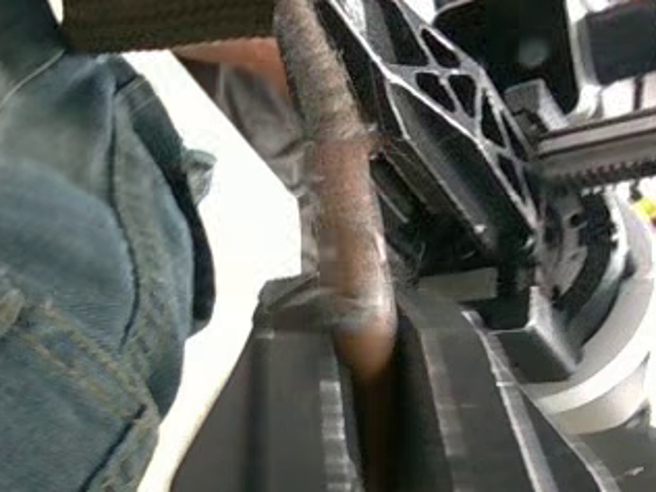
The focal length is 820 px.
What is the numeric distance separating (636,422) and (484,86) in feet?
0.352

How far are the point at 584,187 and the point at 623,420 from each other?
65 millimetres

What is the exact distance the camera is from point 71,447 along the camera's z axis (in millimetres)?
178

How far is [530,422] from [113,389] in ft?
0.481

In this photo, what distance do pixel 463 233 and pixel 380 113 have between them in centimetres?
4.0

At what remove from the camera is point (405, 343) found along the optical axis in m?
0.081

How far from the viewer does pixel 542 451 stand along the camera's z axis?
6.9 cm

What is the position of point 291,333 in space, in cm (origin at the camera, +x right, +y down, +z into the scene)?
(-0.4, 0.8, 7.9)

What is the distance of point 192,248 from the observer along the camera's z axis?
279 millimetres

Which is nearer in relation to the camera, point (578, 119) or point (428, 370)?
point (428, 370)

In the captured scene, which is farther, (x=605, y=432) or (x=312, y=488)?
(x=605, y=432)

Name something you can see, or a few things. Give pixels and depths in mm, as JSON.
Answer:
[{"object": "strap", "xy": [339, 160], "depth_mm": 91}]

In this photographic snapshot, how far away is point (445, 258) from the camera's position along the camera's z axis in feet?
0.537

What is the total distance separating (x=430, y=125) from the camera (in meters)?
0.132

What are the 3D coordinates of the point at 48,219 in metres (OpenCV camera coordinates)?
(-0.075, -0.007, 0.217)

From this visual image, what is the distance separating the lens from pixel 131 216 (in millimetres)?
248

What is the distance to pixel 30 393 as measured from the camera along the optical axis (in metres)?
0.174

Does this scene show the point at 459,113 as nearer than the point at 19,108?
Yes
